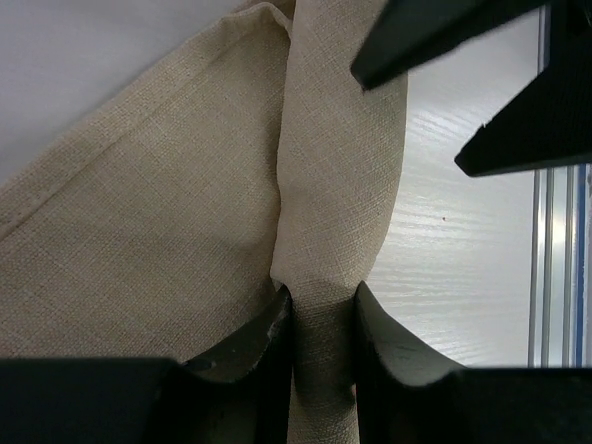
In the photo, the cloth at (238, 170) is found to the left of the gripper.
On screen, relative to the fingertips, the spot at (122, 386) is lower.
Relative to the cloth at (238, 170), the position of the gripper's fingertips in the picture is lower.
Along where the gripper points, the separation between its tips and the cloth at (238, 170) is 3.0 centimeters.
